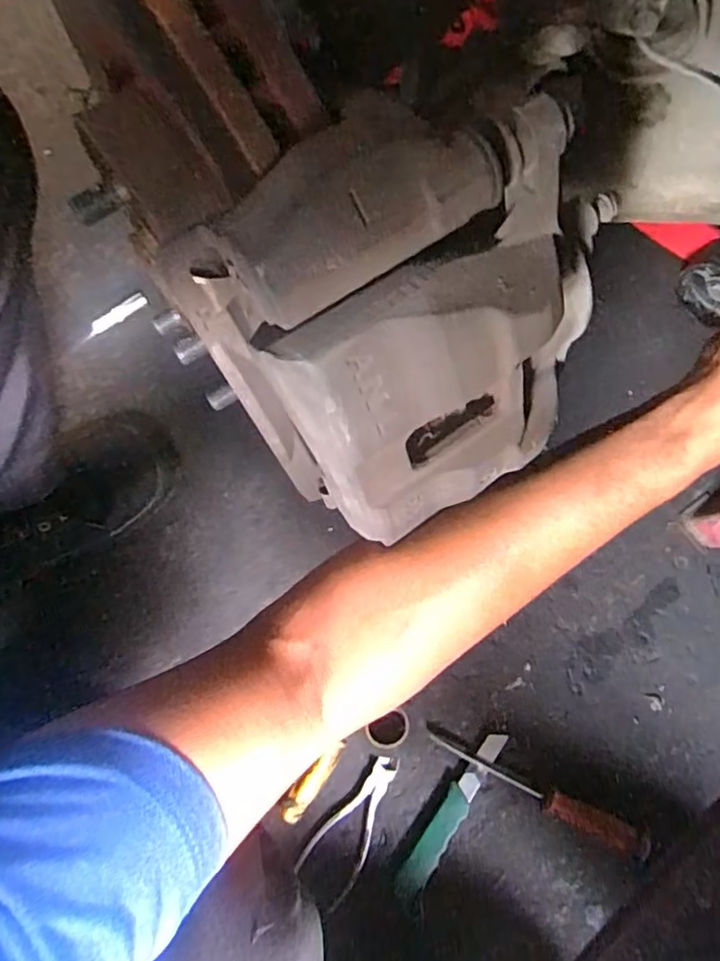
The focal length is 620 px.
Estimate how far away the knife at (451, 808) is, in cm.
60.6
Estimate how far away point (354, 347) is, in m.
0.206
